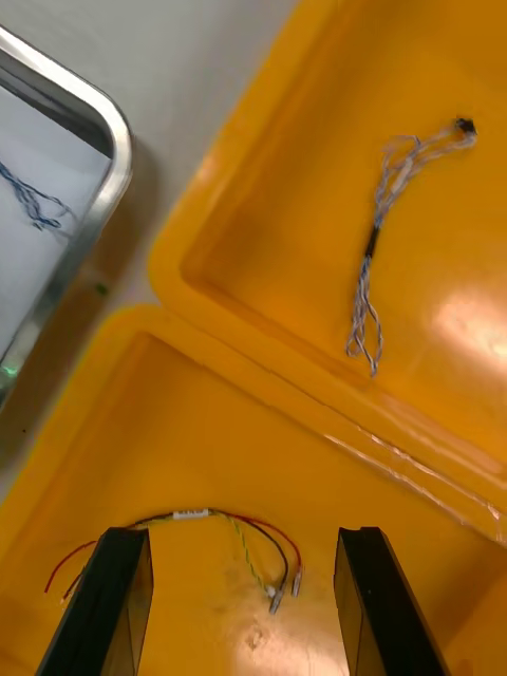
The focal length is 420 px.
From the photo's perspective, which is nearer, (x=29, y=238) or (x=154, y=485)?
(x=29, y=238)

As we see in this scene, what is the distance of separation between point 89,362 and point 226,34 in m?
0.213

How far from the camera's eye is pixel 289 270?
268 mm

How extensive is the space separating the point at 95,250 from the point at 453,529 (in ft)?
1.025

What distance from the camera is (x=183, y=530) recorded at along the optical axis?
11.38 inches

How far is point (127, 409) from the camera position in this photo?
27.8 centimetres

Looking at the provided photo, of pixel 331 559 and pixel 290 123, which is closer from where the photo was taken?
pixel 290 123

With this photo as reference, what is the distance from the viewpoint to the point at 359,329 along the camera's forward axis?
0.894 feet

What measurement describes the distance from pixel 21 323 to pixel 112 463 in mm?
110

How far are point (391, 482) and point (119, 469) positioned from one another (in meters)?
0.187

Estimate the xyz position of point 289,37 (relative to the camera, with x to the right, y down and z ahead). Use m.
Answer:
(0.021, -0.139, 0.191)

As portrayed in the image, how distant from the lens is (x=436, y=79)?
25.5 centimetres

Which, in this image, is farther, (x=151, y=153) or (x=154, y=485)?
(x=154, y=485)

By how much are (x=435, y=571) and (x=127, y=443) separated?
0.239 m

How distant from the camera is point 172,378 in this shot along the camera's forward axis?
27.6 cm

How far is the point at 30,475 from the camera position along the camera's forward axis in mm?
217

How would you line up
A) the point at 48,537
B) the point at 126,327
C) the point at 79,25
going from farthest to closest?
the point at 48,537
the point at 79,25
the point at 126,327

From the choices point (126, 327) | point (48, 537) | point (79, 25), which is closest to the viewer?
point (126, 327)

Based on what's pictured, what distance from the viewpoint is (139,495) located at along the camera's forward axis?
0.936 ft

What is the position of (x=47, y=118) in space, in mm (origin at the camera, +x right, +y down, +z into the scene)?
(-120, -133, 251)

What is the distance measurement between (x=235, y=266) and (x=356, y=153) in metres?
0.104

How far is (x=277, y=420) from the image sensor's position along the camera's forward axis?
0.281 meters

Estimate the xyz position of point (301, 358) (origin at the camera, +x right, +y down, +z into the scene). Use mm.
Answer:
(29, 11, 211)
